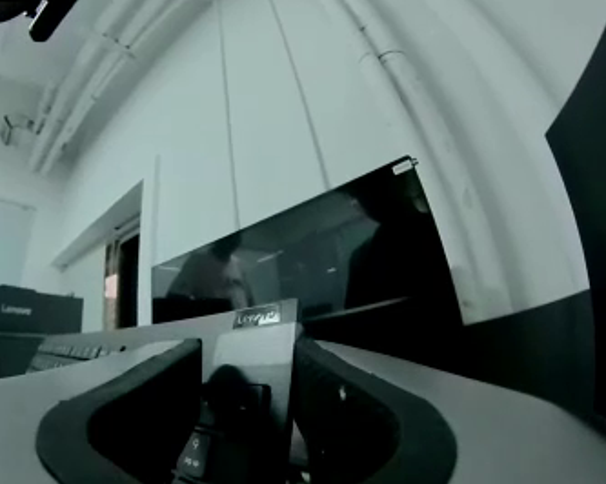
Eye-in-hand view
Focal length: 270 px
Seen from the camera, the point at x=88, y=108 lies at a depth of 164.8 cm.
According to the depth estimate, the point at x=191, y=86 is 111.7 cm from the camera.
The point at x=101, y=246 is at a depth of 177.5 cm.
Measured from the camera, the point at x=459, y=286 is 39.4 cm away.
